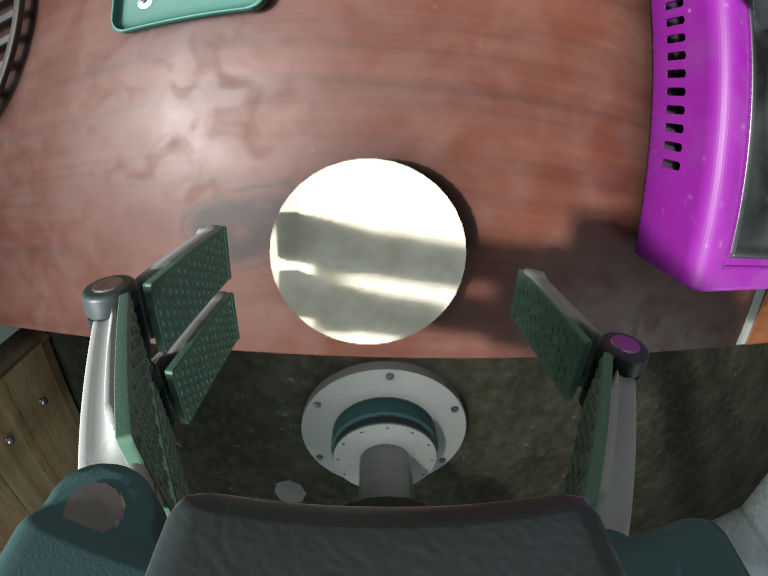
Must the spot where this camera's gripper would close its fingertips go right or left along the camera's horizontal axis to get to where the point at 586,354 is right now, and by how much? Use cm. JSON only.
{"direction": "right", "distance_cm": 7.5}

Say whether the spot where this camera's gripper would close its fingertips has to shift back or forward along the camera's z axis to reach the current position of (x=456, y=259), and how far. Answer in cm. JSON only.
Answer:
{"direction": "forward", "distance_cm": 5.3}

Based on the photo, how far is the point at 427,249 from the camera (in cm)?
22.7

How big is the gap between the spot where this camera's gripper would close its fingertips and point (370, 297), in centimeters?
6.4

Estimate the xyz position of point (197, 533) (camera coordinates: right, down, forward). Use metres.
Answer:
(-0.012, 0.015, 0.019)

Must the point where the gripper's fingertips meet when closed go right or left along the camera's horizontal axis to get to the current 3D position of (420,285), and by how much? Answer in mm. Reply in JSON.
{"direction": "right", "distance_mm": 27}

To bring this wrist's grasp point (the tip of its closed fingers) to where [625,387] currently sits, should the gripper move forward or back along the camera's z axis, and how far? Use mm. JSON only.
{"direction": "back", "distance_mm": 70}

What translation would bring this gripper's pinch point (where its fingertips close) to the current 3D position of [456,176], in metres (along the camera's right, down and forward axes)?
(0.049, -0.073, 0.055)

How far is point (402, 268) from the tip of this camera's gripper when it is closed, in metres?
0.06

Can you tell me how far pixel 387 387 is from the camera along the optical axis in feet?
3.83

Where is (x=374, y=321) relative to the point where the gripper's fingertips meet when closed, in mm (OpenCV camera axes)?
(-1, 17, 69)

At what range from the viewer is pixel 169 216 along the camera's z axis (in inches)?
9.24

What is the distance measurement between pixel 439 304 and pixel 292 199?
0.11m

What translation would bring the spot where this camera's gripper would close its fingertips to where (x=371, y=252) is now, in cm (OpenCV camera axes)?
(-0.3, -2.5, 5.3)

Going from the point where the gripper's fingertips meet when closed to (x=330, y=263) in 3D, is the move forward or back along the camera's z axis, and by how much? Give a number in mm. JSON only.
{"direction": "forward", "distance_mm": 54}

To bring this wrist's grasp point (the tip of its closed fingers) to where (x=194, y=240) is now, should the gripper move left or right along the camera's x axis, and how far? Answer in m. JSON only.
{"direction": "left", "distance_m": 0.073}

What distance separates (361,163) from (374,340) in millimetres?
111

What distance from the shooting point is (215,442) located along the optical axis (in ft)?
4.36

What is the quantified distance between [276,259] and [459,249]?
10.8 centimetres

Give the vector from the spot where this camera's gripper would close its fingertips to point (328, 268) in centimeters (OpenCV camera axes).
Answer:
(-2.8, -1.6, 5.5)
